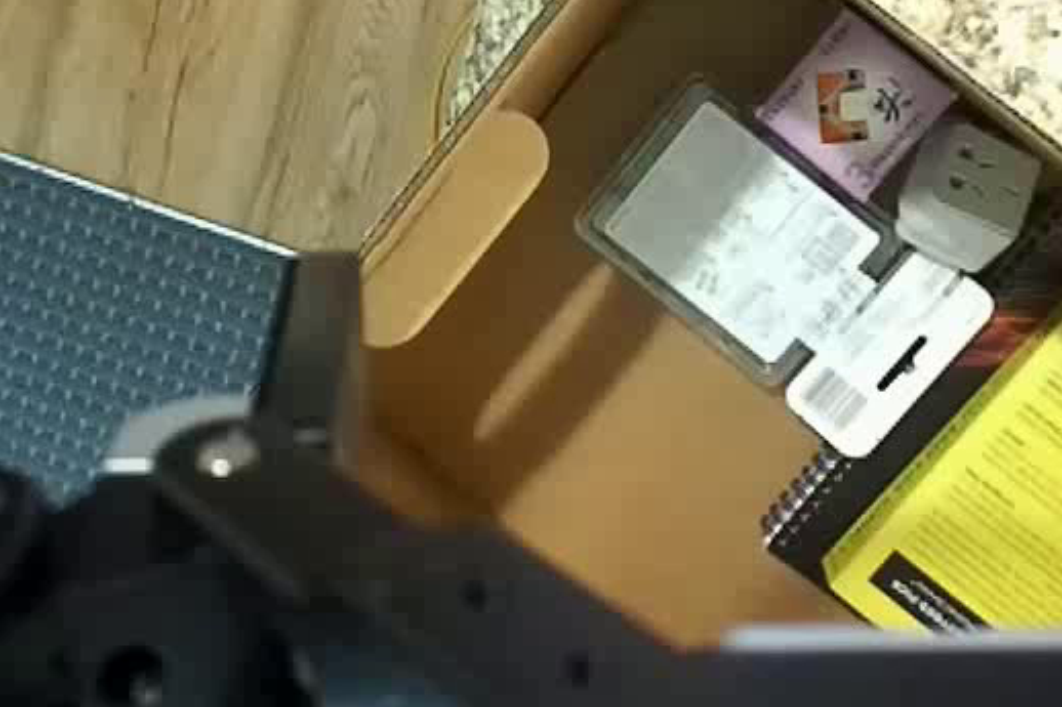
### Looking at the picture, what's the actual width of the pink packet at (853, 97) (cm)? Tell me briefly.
Something like 6.0 cm.

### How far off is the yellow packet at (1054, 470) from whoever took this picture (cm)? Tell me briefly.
67.0 cm, roughly.

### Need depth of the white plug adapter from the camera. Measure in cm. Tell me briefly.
Depth: 65.1 cm.

